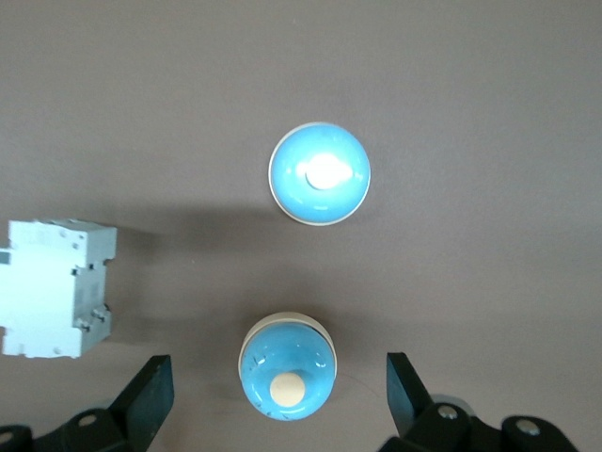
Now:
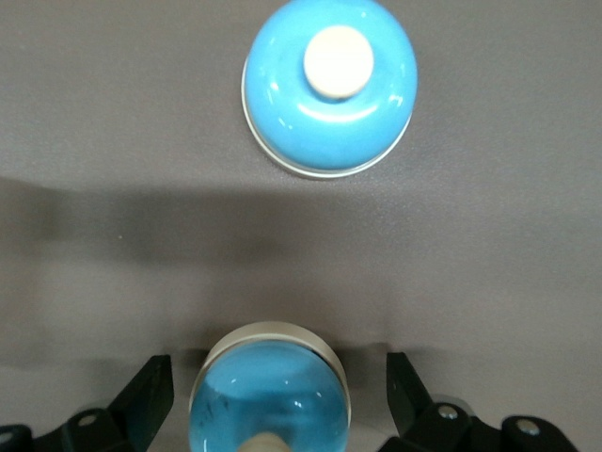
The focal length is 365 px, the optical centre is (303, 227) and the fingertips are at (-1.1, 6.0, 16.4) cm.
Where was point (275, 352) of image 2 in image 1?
[291, 329]
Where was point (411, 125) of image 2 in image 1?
[369, 191]
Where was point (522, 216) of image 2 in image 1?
[440, 243]
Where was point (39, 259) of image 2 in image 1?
[144, 275]
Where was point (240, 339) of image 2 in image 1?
[269, 322]
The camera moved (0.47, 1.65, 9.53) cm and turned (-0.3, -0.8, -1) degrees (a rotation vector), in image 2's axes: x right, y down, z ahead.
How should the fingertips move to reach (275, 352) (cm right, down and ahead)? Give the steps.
Same point in image 1: (291, 329)
Lens distortion: small
With the camera's turn undone = (291, 329) rotated by (0.3, 0.8, 1) degrees = (294, 327)
Shift in y = 327 - 352 = -25 px
Pixels from centre = 327 - 227 = 100 px
Depth = (focal length · move down - pixels from centre · move ahead) / shift = (365 · 1.65 - 100 · 9.53) / (-25) = (602.25 - 953) / (-25) = -350.75 / (-25) = 14.0 cm
Right of the camera = (x - centre x) · depth / focal length = (275 - 303) · 14.0 / 365 = -1.1 cm
Down from the camera = (y - centre y) · depth / focal length = (352 - 227) · 14.0 / 365 = 4.8 cm
From the fingertips = (right, down, depth) - fingertips = (-1.1, 4.8, 14.0) - (-1.1, 6.0, 16.4) = (0.0, -1.2, -2.4) cm
Would the fingertips close on that exact spot? maybe
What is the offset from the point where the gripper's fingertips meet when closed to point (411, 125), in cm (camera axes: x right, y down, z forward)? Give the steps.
Same point in image 1: (369, 191)
Lens distortion: small
With the camera's turn undone = (369, 191) rotated by (0.3, 0.8, 1) degrees = (375, 190)
Shift in y = 190 - 125 = 65 px
Pixels from centre = 190 - 227 = -37 px
Depth = (focal length · move down - pixels from centre · move ahead) / shift = (365 · 1.65 - (-37) · 9.53) / 65 = (602.25 - (-352.61)) / 65 = 954.86 / 65 = 14.7 cm
Right of the camera = (x - centre x) · depth / focal length = (411 - 303) · 14.7 / 365 = 4.3 cm
Down from the camera = (y - centre y) · depth / focal length = (125 - 227) · 14.7 / 365 = -4.1 cm
From the fingertips = (right, down, depth) - fingertips = (4.3, -4.1, 14.7) - (-1.1, 6.0, 16.4) = (5.4, -10.1, -1.7) cm
Would the fingertips close on that exact spot? no
